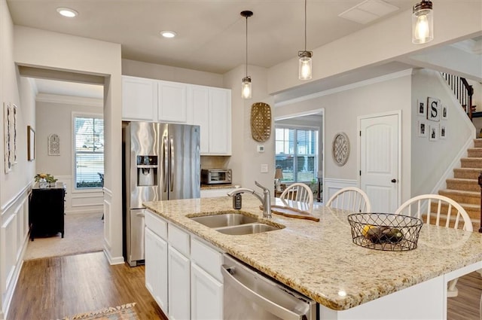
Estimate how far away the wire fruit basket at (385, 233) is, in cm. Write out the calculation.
Endpoints: (347, 218), (423, 224)
True size: about 35.0 cm
Size in pixels = sqrt((423 - 347)^2 + (224 - 218)^2) = 76 px
Focal length: about 310 px
Depth = focal length * true size / size in pixels = 310 * 35.0 / 76 = 142.8 cm
